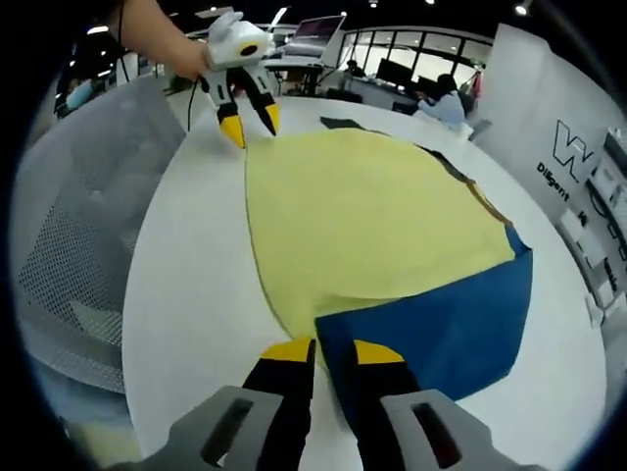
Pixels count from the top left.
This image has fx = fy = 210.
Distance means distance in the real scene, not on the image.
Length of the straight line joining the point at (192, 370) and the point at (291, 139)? 321 millimetres
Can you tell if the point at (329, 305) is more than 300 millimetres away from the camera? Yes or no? No
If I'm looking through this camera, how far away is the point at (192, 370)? 92 millimetres
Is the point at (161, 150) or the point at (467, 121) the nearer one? The point at (161, 150)
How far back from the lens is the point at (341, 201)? 212 millimetres
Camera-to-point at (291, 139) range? 297 millimetres
